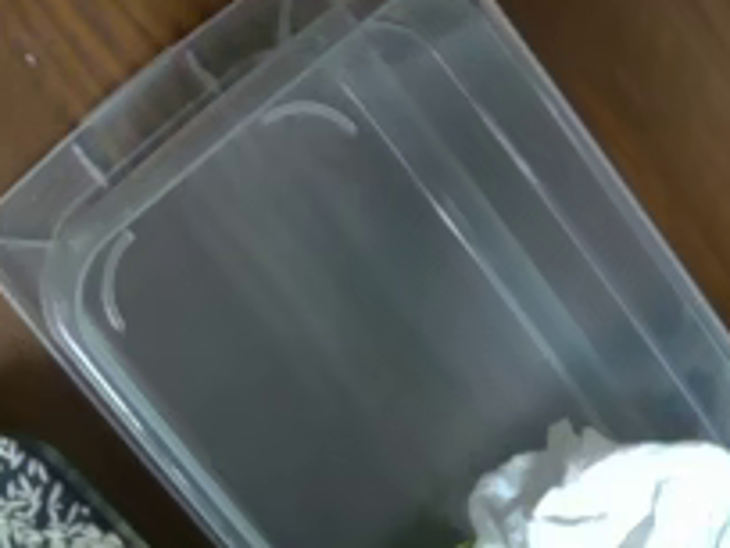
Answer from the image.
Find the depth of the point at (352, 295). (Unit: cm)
Roughly 39.4 centimeters
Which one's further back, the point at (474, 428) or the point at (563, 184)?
The point at (474, 428)
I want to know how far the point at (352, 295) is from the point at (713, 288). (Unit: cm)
Roughly 13.9 centimeters
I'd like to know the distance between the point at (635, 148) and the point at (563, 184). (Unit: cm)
Roughly 12.5 centimeters
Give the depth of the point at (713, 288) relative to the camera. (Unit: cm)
Roughly 44.4 centimeters
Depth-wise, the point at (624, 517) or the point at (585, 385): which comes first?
The point at (624, 517)
